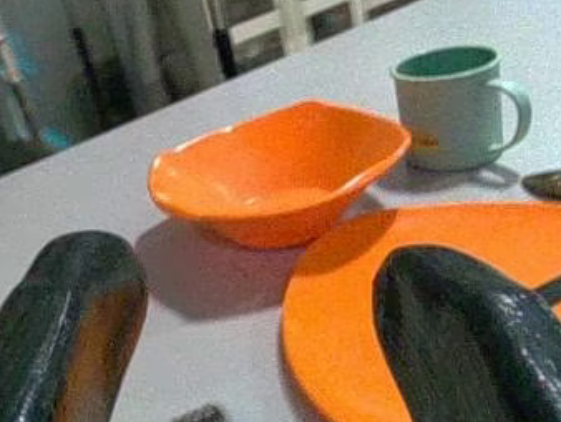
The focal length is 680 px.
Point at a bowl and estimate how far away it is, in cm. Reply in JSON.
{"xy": [274, 176], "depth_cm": 56.4}
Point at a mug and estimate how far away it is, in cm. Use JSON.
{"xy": [448, 88], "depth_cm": 50.2}
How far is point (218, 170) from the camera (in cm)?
56.4
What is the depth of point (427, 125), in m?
0.522
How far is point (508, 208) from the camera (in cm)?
44.1
